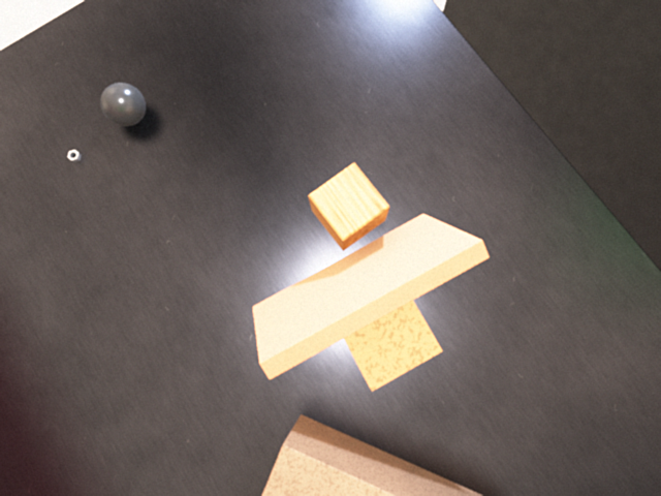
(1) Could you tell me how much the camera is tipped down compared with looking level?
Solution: 79°
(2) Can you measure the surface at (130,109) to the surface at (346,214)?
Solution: 22.9 cm
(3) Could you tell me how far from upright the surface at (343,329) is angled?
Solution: 61°
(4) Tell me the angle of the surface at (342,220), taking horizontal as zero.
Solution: 0°
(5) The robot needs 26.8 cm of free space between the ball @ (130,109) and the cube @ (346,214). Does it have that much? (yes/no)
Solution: no
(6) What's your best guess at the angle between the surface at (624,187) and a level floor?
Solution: 90°
